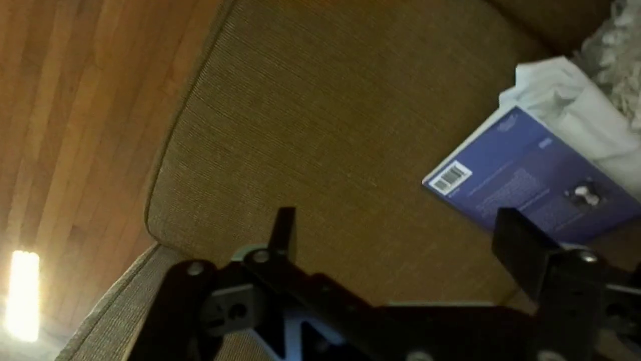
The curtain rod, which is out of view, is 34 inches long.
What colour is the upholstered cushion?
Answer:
Brown
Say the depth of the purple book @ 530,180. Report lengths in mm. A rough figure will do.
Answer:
470
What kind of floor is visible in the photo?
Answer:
A wooden floor
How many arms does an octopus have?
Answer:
Eight
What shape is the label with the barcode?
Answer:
The barcode label is rectangular.
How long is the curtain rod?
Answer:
34 inches
